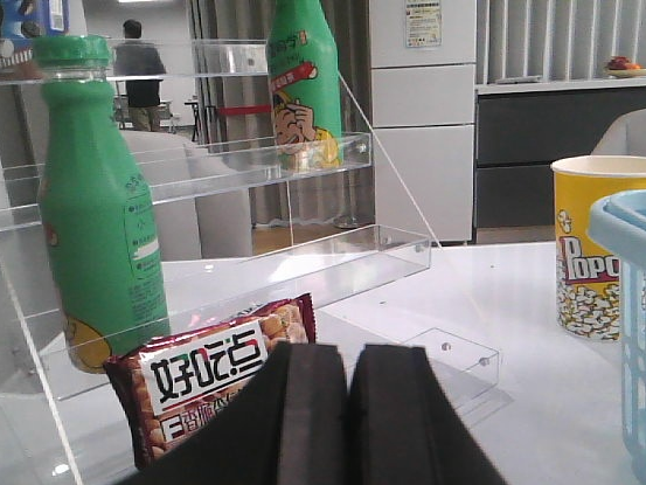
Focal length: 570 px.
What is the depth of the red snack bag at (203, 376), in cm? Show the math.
Physical size: about 13.5 cm
Opposite edges: (125, 413), (315, 326)
Size in pixels = sqrt((315 - 125)^2 + (413 - 326)^2) = 209 px
Distance = focal length * physical size / size in pixels = 570 * 13.5 / 209 = 36.8 cm
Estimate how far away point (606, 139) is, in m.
1.633
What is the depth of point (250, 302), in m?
0.414
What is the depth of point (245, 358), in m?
0.371
